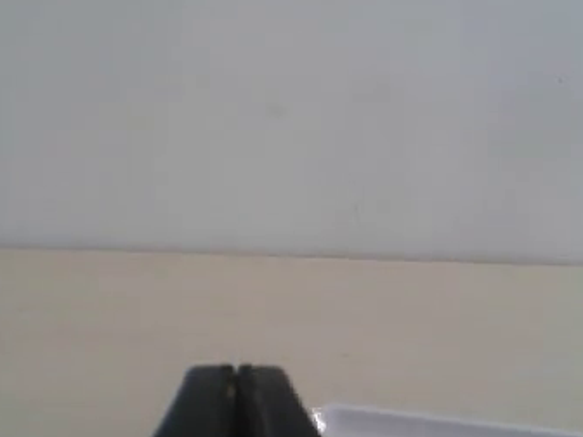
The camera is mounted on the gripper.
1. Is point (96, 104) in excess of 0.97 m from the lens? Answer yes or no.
no
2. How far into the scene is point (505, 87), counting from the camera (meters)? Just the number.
0.691
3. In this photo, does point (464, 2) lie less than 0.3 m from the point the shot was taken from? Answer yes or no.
no
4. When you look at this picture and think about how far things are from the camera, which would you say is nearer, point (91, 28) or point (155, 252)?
point (91, 28)
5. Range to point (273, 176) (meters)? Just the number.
0.690
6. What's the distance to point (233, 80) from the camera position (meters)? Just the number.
0.646
